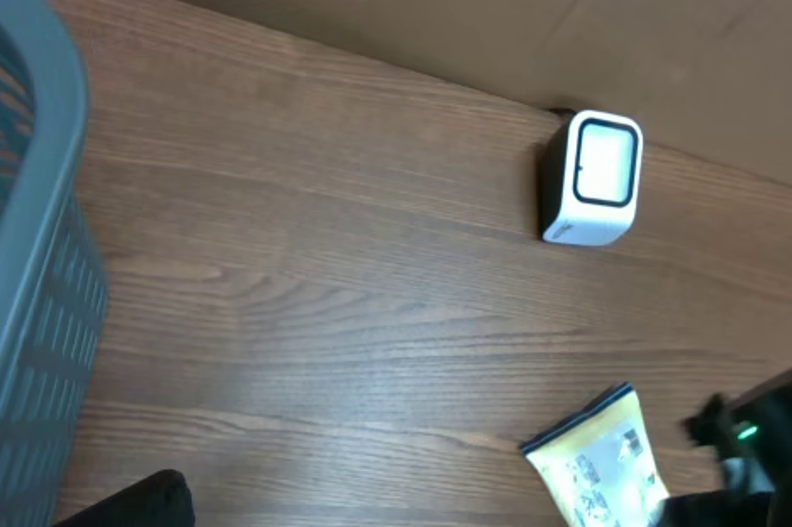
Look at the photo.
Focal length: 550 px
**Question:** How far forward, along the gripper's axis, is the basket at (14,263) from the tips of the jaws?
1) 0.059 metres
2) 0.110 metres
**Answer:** 2

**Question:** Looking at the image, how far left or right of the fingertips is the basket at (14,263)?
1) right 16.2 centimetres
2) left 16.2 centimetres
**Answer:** 2

